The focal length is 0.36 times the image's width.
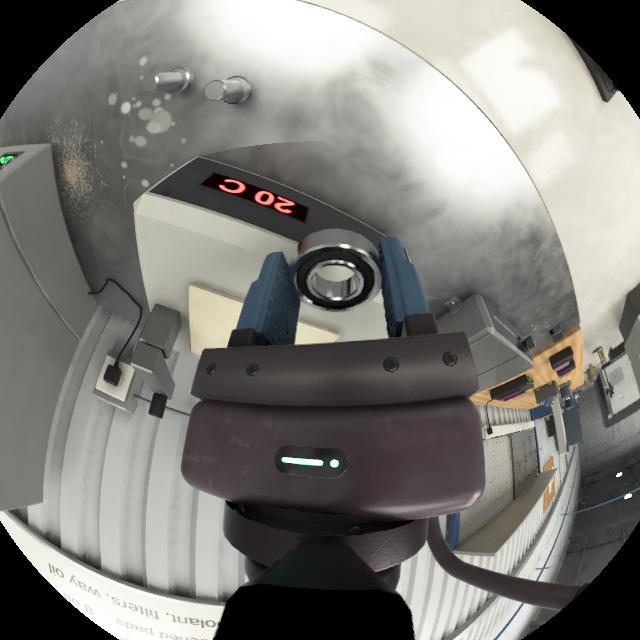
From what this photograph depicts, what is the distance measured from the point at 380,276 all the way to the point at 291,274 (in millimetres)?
46

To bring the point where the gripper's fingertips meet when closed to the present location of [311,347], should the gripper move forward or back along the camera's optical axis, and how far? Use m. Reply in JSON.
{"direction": "back", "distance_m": 0.057}

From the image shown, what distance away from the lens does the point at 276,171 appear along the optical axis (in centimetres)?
21.0

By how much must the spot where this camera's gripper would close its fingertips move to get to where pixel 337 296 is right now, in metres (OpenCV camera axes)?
(0.001, 0.015, 0.004)

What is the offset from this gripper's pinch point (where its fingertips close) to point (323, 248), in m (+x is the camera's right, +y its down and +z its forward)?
(-0.007, -0.004, -0.026)

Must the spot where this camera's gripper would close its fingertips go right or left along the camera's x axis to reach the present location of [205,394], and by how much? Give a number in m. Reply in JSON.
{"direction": "left", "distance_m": 0.048}

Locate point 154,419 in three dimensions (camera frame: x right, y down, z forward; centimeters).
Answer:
(-41.0, 24.7, 42.2)

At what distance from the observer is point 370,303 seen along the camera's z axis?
0.20 m

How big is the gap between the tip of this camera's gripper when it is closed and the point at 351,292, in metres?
0.02

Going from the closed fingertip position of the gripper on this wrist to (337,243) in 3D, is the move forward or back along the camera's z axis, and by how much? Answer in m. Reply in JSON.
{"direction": "back", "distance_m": 0.028}

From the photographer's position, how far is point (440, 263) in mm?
298

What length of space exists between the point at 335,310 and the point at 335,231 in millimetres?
51

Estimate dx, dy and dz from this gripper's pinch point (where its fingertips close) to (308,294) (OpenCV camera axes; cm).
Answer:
(-1.6, 1.4, 0.3)

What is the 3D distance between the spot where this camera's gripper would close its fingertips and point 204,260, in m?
0.11

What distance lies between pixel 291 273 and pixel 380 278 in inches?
1.83

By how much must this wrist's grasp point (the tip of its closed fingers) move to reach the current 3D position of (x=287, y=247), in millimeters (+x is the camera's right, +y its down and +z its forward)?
(-34, -26, 38)

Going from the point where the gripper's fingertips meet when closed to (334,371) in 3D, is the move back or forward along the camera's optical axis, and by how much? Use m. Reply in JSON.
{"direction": "back", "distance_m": 0.063}

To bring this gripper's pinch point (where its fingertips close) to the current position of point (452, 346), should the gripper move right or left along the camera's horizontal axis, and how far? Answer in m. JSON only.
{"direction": "right", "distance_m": 0.030}

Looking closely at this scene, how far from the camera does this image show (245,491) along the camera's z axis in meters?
0.05

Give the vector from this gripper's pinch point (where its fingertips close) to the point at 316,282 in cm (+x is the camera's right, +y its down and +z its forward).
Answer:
(-1.1, 0.8, 0.2)
